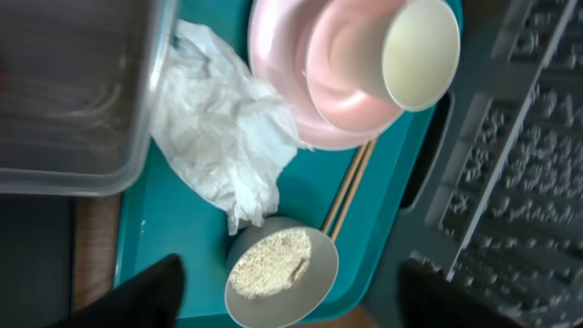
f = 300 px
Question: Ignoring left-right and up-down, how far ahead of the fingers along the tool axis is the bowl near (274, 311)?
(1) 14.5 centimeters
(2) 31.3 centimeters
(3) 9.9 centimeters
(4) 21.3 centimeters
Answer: 1

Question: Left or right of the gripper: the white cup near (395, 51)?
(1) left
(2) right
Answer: 2

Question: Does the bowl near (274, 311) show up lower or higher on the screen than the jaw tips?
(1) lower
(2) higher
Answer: 1

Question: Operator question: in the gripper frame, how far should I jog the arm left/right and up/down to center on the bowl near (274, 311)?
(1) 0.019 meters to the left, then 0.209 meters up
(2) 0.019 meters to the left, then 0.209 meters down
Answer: 2

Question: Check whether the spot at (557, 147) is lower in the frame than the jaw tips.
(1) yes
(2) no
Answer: 2

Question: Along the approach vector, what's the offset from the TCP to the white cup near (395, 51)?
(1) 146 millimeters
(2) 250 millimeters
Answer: 1

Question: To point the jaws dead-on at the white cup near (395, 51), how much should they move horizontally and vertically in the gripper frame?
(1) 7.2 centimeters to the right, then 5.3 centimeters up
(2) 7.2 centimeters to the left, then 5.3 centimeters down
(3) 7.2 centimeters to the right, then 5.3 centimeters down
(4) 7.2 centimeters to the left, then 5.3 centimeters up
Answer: 1

